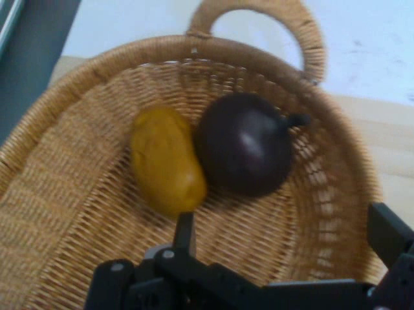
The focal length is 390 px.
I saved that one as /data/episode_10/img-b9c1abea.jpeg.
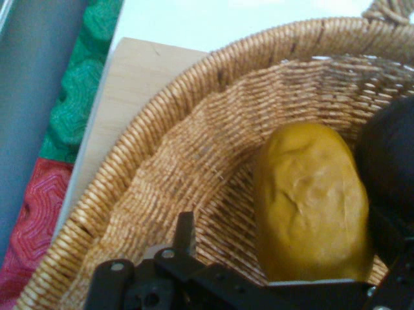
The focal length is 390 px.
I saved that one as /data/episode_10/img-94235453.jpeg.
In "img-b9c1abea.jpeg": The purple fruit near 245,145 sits 27.0 centimetres from the camera.
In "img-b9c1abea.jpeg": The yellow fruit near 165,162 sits 28.1 centimetres from the camera.
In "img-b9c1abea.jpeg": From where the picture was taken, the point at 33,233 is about 30.7 centimetres away.
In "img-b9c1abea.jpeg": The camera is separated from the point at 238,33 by 42.1 centimetres.
